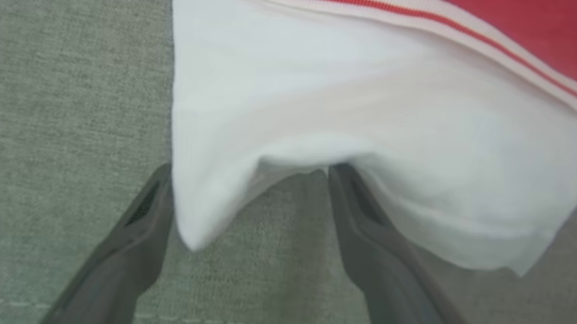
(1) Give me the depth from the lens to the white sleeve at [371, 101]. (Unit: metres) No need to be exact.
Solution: Roughly 0.13 m.
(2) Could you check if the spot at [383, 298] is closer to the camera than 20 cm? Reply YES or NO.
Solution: YES
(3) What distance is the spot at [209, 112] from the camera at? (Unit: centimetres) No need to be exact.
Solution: The spot at [209, 112] sits about 12 cm away.
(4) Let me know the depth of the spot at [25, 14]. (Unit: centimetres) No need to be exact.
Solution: About 11 cm.
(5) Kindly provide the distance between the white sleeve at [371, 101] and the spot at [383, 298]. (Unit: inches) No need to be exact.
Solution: Somewhere around 3 in.
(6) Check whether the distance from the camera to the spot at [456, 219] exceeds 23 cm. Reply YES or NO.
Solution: NO
